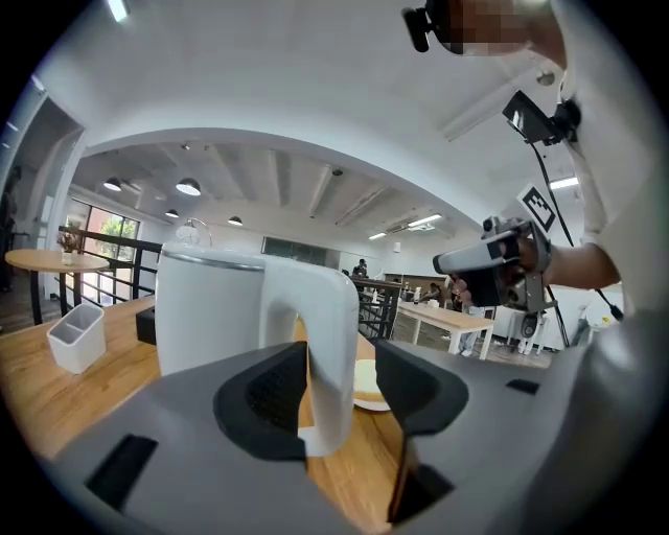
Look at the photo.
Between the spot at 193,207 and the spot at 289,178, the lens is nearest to the spot at 289,178.
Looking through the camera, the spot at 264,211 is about 6.1 m away.
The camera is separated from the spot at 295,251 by 6.5 m.
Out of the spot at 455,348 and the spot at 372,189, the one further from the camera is the spot at 372,189.
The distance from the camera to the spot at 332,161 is 1.4 m.
